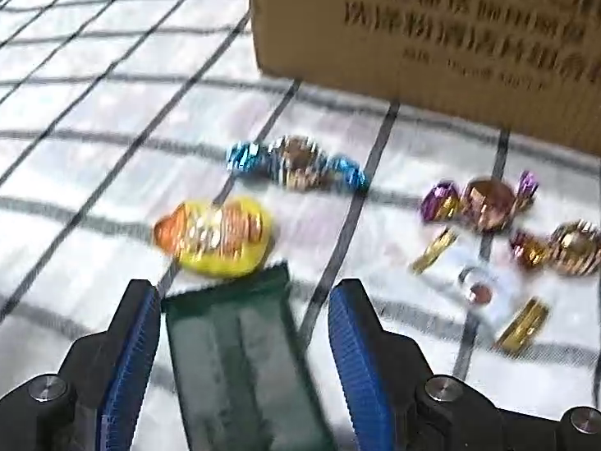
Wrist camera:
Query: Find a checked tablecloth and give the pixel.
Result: x=40, y=117
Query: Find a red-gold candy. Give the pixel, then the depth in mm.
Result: x=576, y=248, 174 mm
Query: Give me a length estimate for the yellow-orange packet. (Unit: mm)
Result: About 50 mm.
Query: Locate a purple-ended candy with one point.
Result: x=483, y=204
